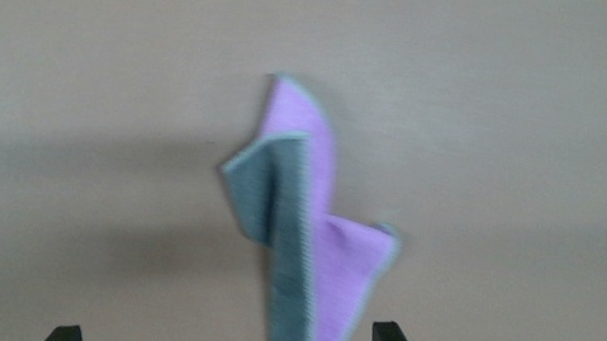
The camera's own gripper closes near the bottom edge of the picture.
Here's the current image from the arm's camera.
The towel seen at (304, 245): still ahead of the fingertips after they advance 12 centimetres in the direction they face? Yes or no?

yes

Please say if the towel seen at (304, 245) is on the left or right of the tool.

right

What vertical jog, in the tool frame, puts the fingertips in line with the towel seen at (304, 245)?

down by 3.1 centimetres

